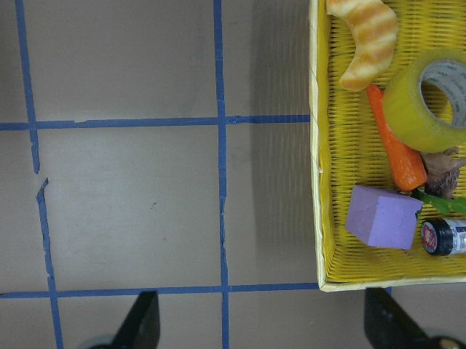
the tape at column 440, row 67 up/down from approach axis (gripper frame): 15.8cm up.
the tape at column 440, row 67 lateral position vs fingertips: 22.2cm to the right.
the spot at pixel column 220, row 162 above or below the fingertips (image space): Above.
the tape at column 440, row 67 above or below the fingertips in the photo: Above.
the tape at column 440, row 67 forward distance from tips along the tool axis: 24.4cm.
